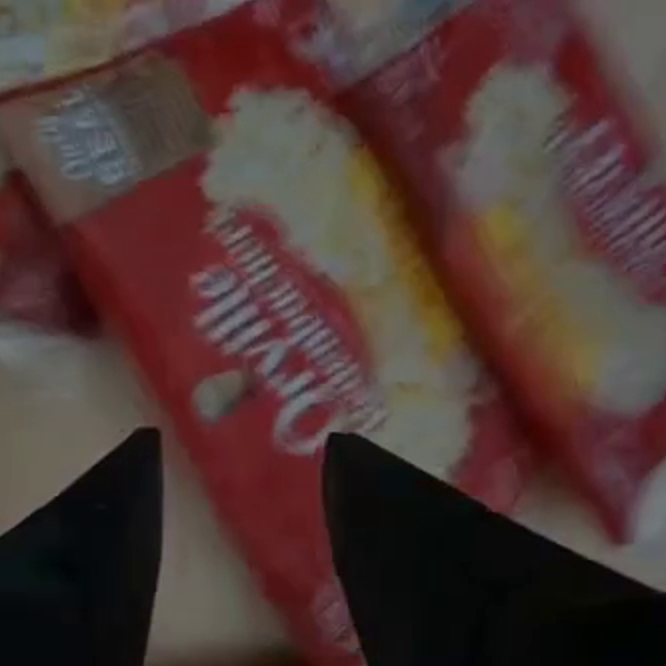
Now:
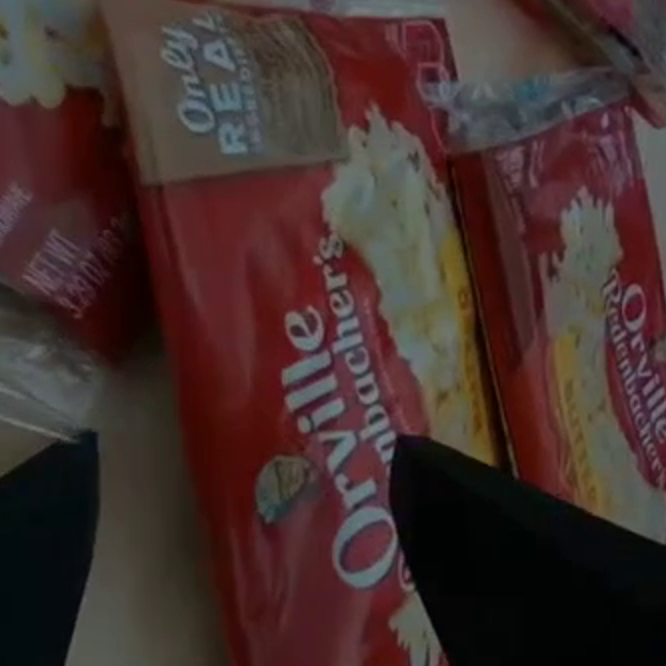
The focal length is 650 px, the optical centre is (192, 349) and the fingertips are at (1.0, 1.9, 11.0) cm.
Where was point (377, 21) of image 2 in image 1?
[246, 3]
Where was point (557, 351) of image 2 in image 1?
[490, 223]
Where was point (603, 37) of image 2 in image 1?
out of view
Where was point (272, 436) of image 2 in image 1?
[204, 363]
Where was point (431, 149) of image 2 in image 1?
[319, 92]
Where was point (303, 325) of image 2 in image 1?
[209, 279]
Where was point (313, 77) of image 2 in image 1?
[172, 95]
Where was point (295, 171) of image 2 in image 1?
[170, 172]
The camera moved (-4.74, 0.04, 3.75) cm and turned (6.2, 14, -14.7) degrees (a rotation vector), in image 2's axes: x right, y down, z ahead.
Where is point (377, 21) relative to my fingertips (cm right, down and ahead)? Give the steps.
In image 1: (246, 3)
Lens distortion: small
Without the rotation = (246, 3) rotated by (-6.2, -14, 14.7) degrees = (162, 93)
Shift in x = 162 - 377 = -215 px
Pixels from centre = 162 - 192 = -30 px
Depth = (focal length × move right - pixels from centre × move ahead) / shift = (650 × (-4.74) - (-30) × 3.75) / (-215) = (-3081 - (-112.5)) / (-215) = -2968.5 / (-215) = 13.8 cm
Right of the camera ≈ 4.0 cm
Down from the camera ≈ -7.1 cm
From the fingertips = (right, down, depth) - fingertips = (4.0, -7.1, 13.8) - (1.0, 1.9, 11.0) = (3.0, -9.0, 2.8) cm
Between the fingers? no
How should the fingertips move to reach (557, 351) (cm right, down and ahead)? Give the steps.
In image 1: (490, 223)
Lens distortion: small
Without the rotation = (490, 223) rotated by (-6.2, -14, 14.7) degrees = (325, 355)
Shift in x = 325 - 557 = -232 px
Pixels from centre = 325 - 192 = 133 px
Depth = (focal length × move right - pixels from centre × move ahead) / shift = (650 × (-4.74) - 133 × 3.75) / (-232) = (-3081 - 498.75) / (-232) = -3579.75 / (-232) = 15.4 cm
Right of the camera = (x - centre x) × depth / focal length = (557 - 192) × 15.4 / 650 = 8.6 cm
Down from the camera = (y - centre y) × depth / focal length = (351 - 349) × 15.4 / 650 = 0.0 cm
From the fingertips = (right, down, depth) - fingertips = (8.6, 0.0, 15.4) - (1.0, 1.9, 11.0) = (7.6, -1.9, 4.4) cm
Between the fingers? no
